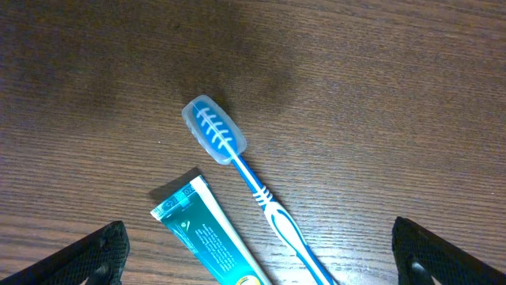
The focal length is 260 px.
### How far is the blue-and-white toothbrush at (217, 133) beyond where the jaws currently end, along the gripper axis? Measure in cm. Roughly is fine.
Estimated 5 centimetres.

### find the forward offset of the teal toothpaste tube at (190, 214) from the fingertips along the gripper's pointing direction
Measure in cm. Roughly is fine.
4 centimetres ahead.

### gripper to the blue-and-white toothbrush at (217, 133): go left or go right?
Easy: left.

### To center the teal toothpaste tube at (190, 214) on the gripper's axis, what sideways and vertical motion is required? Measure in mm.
It's 34 millimetres left and 27 millimetres down in the gripper's frame.

